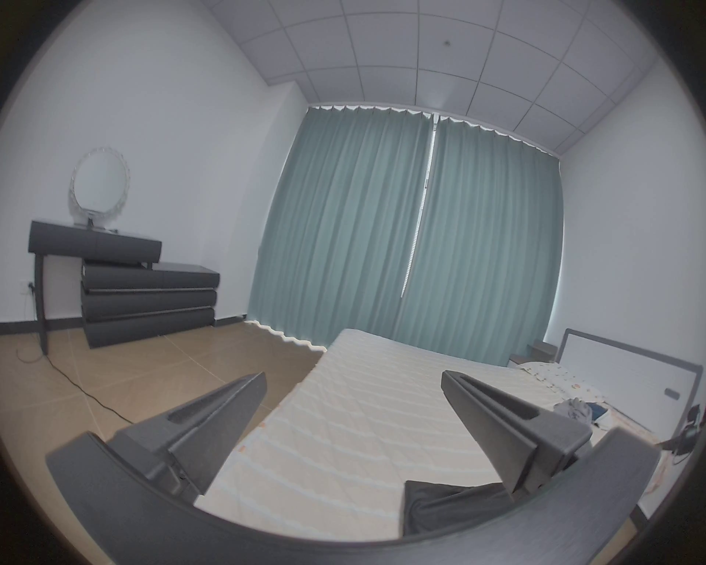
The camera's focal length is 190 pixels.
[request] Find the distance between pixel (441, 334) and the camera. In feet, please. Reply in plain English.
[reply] From the viewpoint of this photo, pixel (441, 334) is 5.5 feet away.
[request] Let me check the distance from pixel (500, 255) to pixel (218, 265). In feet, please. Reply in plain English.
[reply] A string stretched from pixel (500, 255) to pixel (218, 265) would measure 9.1 feet.
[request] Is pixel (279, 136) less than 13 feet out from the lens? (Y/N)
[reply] Y
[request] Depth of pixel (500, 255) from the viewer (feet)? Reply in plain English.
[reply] Looking through the camera, pixel (500, 255) is about 5.1 feet away.
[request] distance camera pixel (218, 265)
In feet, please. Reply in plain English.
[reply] The estimated depth of pixel (218, 265) from the camera is 5.5 feet.
